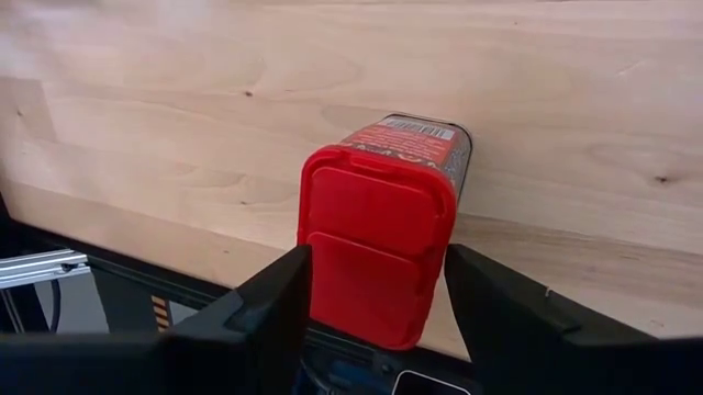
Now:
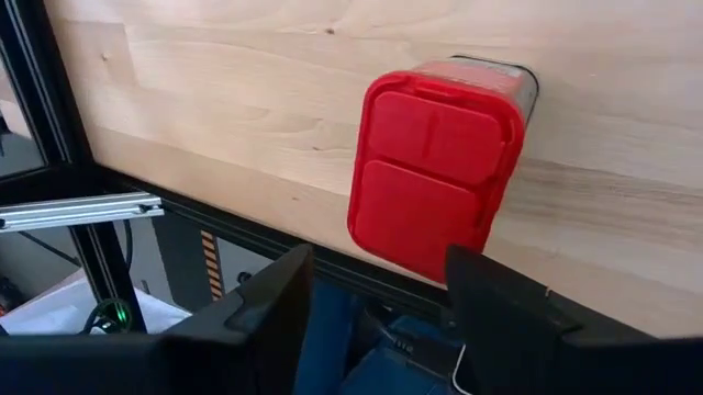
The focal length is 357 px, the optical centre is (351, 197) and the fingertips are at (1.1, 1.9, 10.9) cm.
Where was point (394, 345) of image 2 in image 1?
[329, 393]
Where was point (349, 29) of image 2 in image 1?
[266, 92]
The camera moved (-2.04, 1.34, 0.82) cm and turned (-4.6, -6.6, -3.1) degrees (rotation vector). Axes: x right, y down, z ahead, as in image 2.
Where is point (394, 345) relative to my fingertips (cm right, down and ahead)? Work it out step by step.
In image 1: (329, 393)
Lens distortion: small
With the camera's turn undone = (329, 393) rotated by (4.6, 6.6, 3.1) degrees = (361, 357)
Disparity in x = 361 − 394 = -33 px
Pixels from centre = 361 − 351 = 10 px
Depth = (focal length × move right − pixels from centre × move ahead) / disparity = (357 × (-2.04) − 10 × 0.82) / (-33) = (-728.28 − 8.2) / (-33) = -736.48 / (-33) = 22.3 cm
Right of the camera = (x − centre x) × depth / focal length = (394 − 351) × 22.3 / 357 = 2.7 cm
Down from the camera = (y − centre y) × depth / focal length = (345 − 197) × 22.3 / 357 = 9.2 cm
From the fingertips = (right, down, depth) − fingertips = (2.7, 9.2, 22.3) − (1.1, 1.9, 10.9) = (1.6, 7.3, 11.4) cm
Would the fingertips close on that exact spot? no
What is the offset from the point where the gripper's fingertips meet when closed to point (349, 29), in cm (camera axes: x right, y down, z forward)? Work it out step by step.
In image 1: (266, 92)
Lens distortion: small
With the camera's turn undone = (266, 92) rotated by (4.6, 6.6, 3.1) degrees = (313, 59)
Disparity in x = 313 − 349 = -36 px
Pixels from centre = 313 − 351 = -38 px
Depth = (focal length × move right − pixels from centre × move ahead) / disparity = (357 × (-2.04) − (-38) × 0.82) / (-36) = (-728.28 − (-31.16)) / (-36) = -697.12 / (-36) = 19.4 cm
Right of the camera = (x − centre x) × depth / focal length = (349 − 351) × 19.4 / 357 = -0.1 cm
Down from the camera = (y − centre y) × depth / focal length = (29 − 197) × 19.4 / 357 = -9.1 cm
From the fingertips = (right, down, depth) − fingertips = (-0.1, -9.1, 19.4) − (1.1, 1.9, 10.9) = (-1.2, -11.0, 8.5) cm
Would the fingertips close on that exact spot? no
